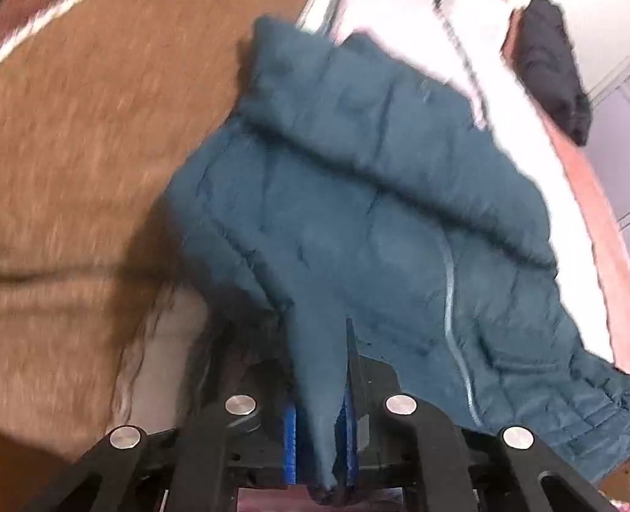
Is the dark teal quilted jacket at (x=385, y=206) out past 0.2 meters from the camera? Yes
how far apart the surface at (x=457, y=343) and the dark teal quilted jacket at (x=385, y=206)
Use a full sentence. The actual distance between the surface at (x=457, y=343) and the dark teal quilted jacket at (x=385, y=206) is close to 0.149 meters.
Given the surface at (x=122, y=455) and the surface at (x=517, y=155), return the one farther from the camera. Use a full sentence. Seen from the camera, of the surface at (x=122, y=455) and the surface at (x=517, y=155) the further one is the surface at (x=517, y=155).
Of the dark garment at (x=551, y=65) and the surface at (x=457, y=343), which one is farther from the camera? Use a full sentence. Measured from the camera, the farther of the surface at (x=457, y=343) and the dark garment at (x=551, y=65) is the dark garment at (x=551, y=65).
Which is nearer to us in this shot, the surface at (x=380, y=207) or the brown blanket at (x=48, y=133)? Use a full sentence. In the comparison between the surface at (x=380, y=207) and the brown blanket at (x=48, y=133), the closer to the camera is the brown blanket at (x=48, y=133).
